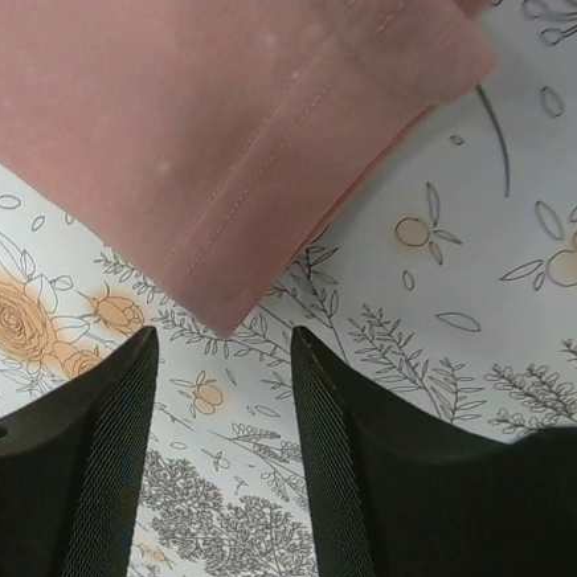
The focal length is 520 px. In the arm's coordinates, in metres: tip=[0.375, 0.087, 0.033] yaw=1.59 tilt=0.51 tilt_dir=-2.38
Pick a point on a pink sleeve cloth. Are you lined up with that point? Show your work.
Pink sleeve cloth: at (199, 98)
Where the gripper would land: (223, 337)
Error right in the image ≈ -0.009 m
Error up in the image ≈ 0.065 m
Image right, in the arm's axes = (cos(yaw), sin(yaw)) = (cos(1.59), sin(1.59)) = (-0.019, 1.000)
Image up, in the arm's axes = (-sin(yaw), cos(yaw)) = (-1.000, -0.019)
Move = error right × image right + error up × image up = -0.009 × (-0.019, 1.000) + 0.065 × (-1.000, -0.019) = (-0.065, -0.010) m
Target = tip + move = (0.375, 0.087) + (-0.065, -0.010) = (0.310, 0.077) m
Length of the move = √((-0.065)² + (-0.010)²) = 0.066 m
Lined up (within 0.02 m)? 0.066 ≥ 0.02, so no
